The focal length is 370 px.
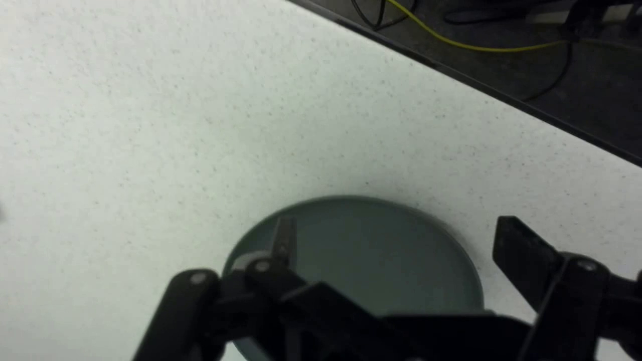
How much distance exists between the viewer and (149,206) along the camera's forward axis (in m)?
0.377

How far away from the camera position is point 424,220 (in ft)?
1.109

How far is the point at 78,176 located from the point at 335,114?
0.267 metres

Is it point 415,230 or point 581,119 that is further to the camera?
point 581,119

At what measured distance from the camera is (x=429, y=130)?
0.319 meters

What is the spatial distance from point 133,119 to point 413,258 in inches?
11.75

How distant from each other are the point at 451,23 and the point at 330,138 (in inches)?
38.45

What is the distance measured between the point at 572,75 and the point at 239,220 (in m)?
1.201

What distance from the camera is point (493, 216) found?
0.343m

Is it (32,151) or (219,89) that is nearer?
(219,89)

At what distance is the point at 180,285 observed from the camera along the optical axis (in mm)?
105

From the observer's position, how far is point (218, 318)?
0.355ft

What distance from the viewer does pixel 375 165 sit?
1.100ft

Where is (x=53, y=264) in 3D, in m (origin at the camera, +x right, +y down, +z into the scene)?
(-0.306, 0.095, 0.420)

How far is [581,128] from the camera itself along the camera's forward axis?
1190mm

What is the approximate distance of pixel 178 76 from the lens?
322 millimetres

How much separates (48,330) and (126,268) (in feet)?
0.534

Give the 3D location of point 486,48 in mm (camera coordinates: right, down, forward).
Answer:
(503, -408, 1128)

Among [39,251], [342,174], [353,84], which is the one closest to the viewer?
[353,84]

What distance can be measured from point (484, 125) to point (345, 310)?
0.889 feet

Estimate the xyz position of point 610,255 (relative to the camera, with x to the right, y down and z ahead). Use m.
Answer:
(0.270, 0.070, 0.345)

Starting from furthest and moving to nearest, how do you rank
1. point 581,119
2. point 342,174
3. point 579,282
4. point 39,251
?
point 581,119
point 39,251
point 342,174
point 579,282

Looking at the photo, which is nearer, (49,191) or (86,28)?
(86,28)
